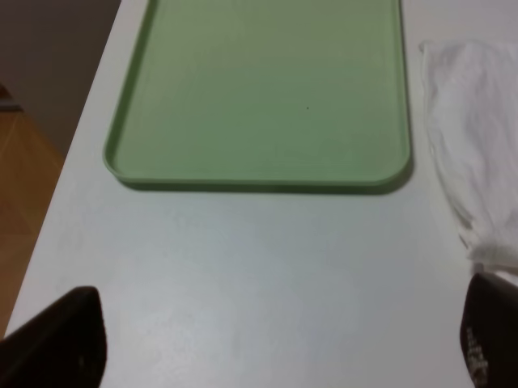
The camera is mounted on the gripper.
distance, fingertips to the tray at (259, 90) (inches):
14
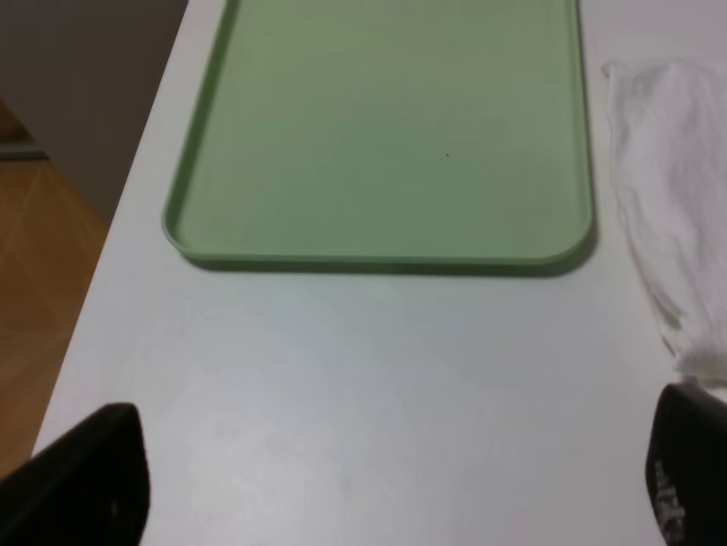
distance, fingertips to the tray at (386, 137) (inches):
13
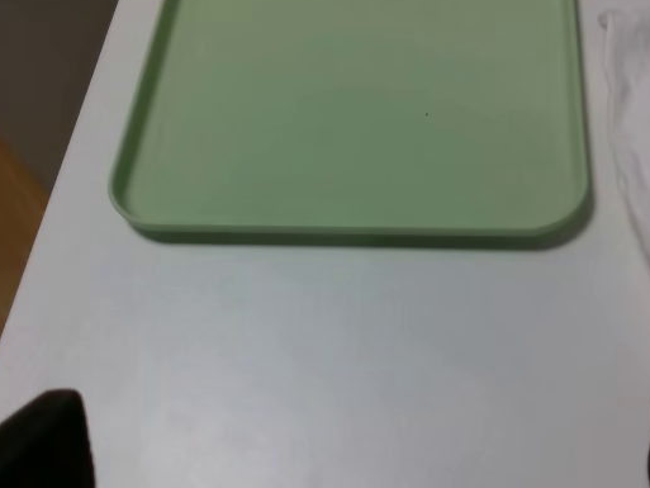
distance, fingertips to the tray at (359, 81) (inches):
14
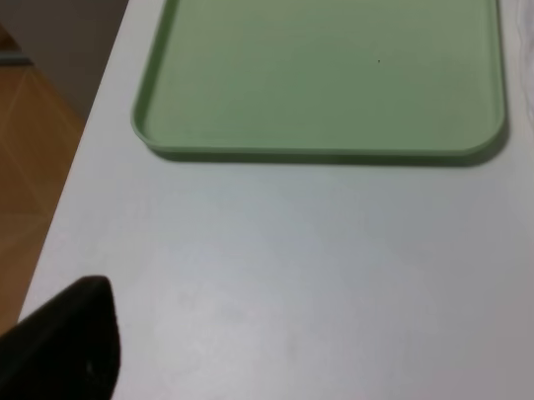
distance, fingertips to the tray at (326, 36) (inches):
14
